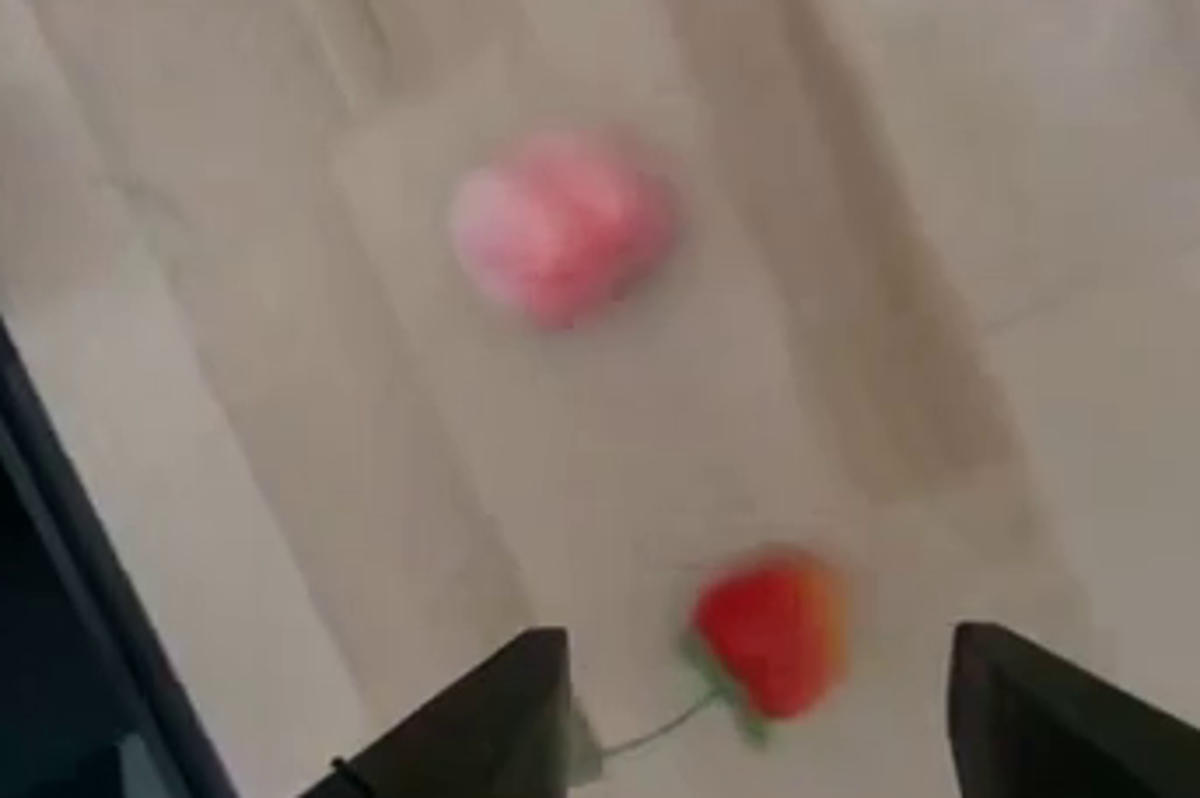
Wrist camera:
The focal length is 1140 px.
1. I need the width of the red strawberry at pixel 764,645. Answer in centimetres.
About 2.8 cm
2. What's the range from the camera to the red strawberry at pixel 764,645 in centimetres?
About 19.2 cm
